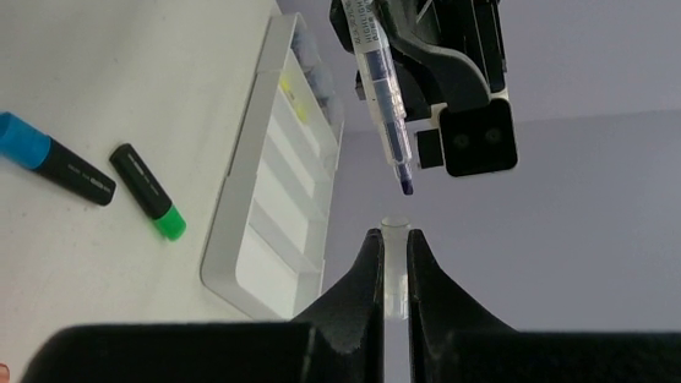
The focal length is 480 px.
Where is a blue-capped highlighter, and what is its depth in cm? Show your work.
Position in the image: (26, 146)
Edges: (44, 175), (62, 146)
Apparent span = √((62 − 44)² + (175 − 146)²) = 34 px
Physical span ≈ 2.3 cm
Distance from the camera = focal length × physical span / apparent span = 480 × 2.3 / 34 = 32.5 cm
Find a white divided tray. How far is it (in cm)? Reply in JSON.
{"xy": [262, 266], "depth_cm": 66.8}
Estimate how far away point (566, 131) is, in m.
1.017
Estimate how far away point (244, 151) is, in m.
0.612
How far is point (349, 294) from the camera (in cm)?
9.2
